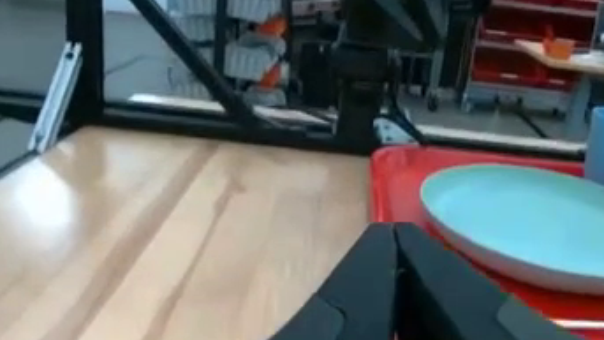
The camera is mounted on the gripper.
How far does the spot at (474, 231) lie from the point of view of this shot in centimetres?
Approximately 53.9 centimetres

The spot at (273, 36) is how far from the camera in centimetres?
Approximately 294.0 centimetres

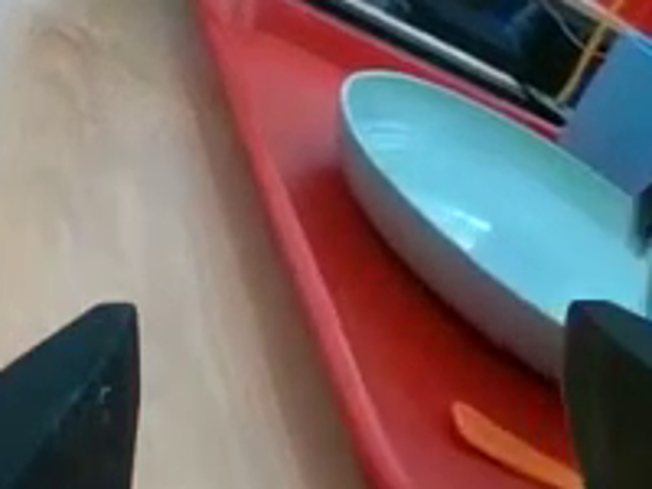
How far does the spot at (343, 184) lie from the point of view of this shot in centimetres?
Approximately 47.2 centimetres

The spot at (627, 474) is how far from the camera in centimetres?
Approximately 9.5 centimetres

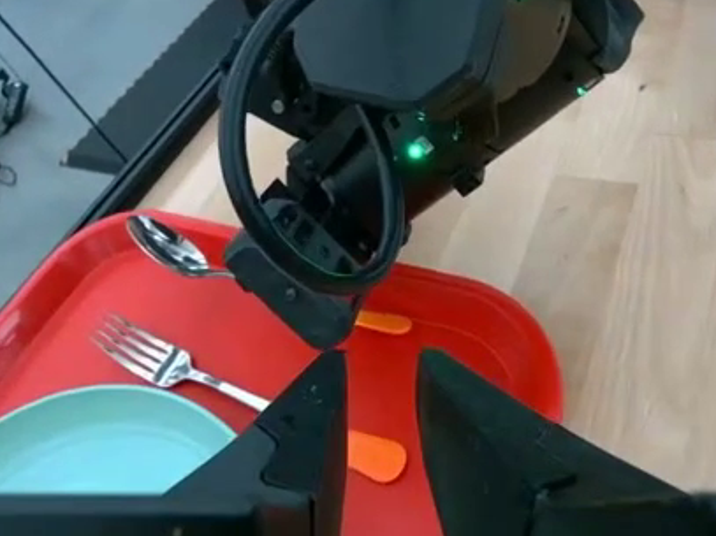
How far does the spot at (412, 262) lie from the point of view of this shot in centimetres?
Approximately 35.4 centimetres

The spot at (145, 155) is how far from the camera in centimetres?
Approximately 46.7 centimetres

